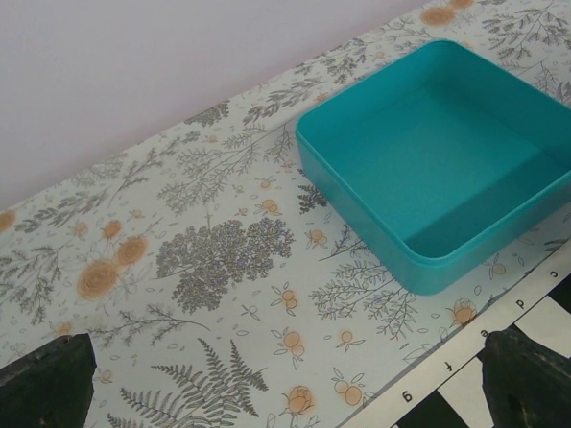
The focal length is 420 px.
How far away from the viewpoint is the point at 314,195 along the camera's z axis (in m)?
0.400

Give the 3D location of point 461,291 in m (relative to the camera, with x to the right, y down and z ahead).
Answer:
(0.136, 0.060, 0.326)

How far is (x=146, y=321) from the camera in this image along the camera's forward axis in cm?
35.9

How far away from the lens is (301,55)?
1.716 feet

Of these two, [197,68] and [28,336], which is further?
[197,68]

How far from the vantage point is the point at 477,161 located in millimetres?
385

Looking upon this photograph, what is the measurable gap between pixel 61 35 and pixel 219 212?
0.223 metres

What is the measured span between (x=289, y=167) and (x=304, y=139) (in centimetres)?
6.6

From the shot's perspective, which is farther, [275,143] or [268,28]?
[268,28]

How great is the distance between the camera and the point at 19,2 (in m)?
0.350

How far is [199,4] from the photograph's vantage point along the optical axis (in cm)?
42.1

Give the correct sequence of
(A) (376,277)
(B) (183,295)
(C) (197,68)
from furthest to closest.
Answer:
(C) (197,68) → (B) (183,295) → (A) (376,277)

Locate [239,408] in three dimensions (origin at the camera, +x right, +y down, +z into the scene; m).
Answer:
(-0.034, 0.143, 0.308)

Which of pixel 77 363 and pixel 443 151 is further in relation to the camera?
pixel 443 151

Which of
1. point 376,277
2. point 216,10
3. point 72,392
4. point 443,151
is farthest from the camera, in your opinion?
point 216,10

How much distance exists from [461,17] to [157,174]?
40.8 centimetres

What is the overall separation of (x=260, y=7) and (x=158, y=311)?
337 millimetres

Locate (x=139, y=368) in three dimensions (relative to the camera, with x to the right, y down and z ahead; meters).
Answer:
(-0.119, 0.126, 0.337)

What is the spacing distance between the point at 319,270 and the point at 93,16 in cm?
31.6

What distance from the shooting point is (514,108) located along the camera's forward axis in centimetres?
37.6

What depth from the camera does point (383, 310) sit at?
0.328 metres

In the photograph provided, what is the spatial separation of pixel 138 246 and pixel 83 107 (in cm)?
16.8

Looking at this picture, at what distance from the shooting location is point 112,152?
0.495 meters
